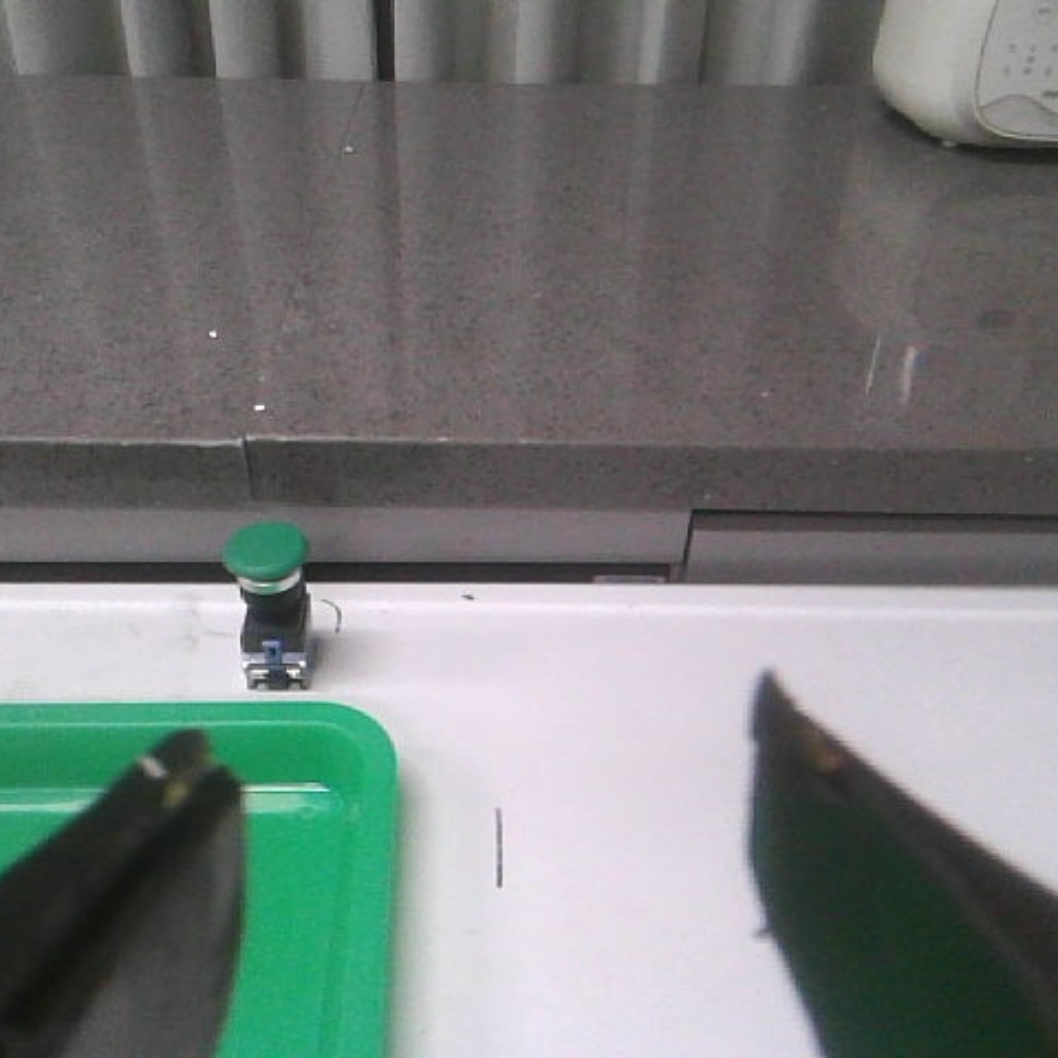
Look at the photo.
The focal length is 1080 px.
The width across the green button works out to 3.7cm.
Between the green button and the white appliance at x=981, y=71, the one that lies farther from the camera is the white appliance.
